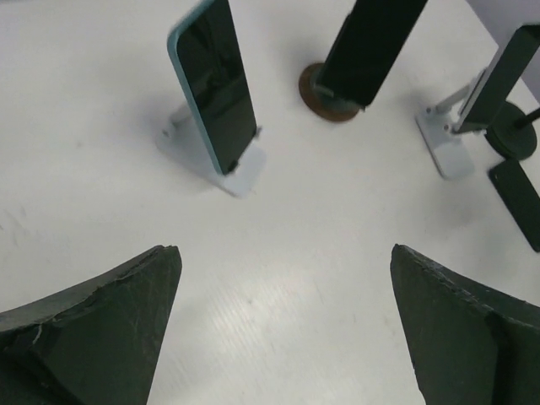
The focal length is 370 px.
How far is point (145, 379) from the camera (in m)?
0.116
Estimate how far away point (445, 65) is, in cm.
61.6
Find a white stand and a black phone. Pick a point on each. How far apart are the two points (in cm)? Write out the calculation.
White stand: pixel (180, 143), depth ~ 39.1 cm
Black phone: pixel (380, 23), depth ~ 40.2 cm
Difference across the image ~ 25.5 cm
Depth difference = 40.2 - 39.1 = 1.1 cm
Straight-line distance = sqrt(difference across the image**2 + depth difference**2) = sqrt(25.5**2 + 1.1**2) = 25.5 cm
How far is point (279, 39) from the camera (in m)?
0.502
